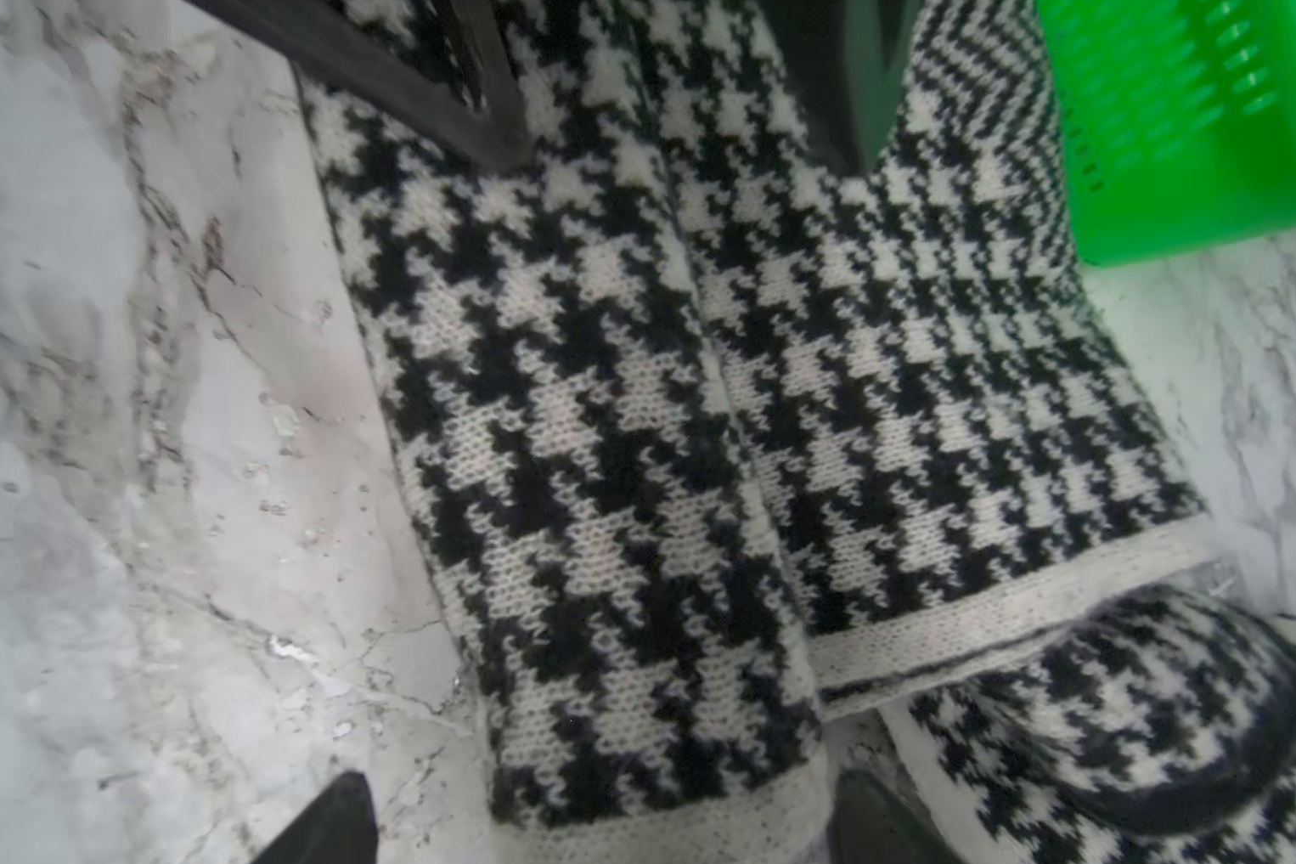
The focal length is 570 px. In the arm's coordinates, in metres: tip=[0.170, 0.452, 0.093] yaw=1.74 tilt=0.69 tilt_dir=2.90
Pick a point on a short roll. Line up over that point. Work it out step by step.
Short roll: at (609, 420)
Going straight down, the gripper lands at: (570, 785)
Error right in the image ≈ 0.007 m
Error up in the image ≈ 0.067 m
Image right, in the arm's axes = (cos(yaw), sin(yaw)) = (cos(1.74), sin(1.74)) = (-0.168, 0.986)
Image up, in the arm's axes = (-sin(yaw), cos(yaw)) = (-0.986, -0.168)
Move = error right · image right + error up · image up = 0.007 · (-0.168, 0.986) + 0.067 · (-0.986, -0.168) = (-0.067, -0.004) m
Target = tip + move = (0.170, 0.452) + (-0.067, -0.004) = (0.103, 0.448) m
Distance to move = √((-0.067)² + (-0.004)²) = 0.067 m
Lined up before moving (within 0.02 m)? 0.067 ≥ 0.02, so no
